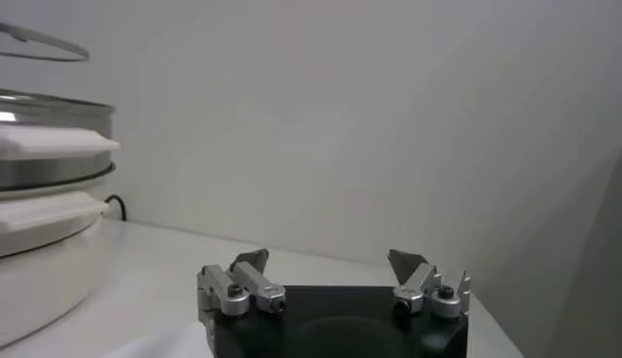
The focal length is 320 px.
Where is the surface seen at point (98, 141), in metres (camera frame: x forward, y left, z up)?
(0.284, 0.194, 0.035)

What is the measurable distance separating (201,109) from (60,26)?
304mm

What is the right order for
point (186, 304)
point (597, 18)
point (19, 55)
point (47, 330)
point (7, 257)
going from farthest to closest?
point (19, 55) > point (597, 18) > point (186, 304) > point (47, 330) > point (7, 257)

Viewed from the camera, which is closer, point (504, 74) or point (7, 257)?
point (7, 257)

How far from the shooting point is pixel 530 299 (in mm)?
560

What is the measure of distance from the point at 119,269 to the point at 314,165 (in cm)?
33.4

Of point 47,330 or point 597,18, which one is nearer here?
point 47,330

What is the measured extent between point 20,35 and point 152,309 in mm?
591

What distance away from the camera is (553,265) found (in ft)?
1.787

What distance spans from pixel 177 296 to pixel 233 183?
0.232 m

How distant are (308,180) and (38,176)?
0.374 meters

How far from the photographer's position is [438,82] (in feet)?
1.700

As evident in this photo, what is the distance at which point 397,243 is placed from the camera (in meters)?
0.568

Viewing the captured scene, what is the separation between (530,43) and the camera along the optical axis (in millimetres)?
495

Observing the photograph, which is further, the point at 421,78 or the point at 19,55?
the point at 19,55

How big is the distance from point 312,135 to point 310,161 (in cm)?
4.4

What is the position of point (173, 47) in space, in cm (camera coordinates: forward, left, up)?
(56.1, 25.1, 23.6)

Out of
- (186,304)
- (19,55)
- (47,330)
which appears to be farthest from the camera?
(19,55)

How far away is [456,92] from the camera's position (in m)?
0.517

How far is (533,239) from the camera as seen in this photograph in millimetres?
541

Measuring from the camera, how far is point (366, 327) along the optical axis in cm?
13.5

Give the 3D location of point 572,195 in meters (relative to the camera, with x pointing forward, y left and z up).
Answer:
(0.522, -0.428, -0.024)

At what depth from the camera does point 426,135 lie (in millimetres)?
533
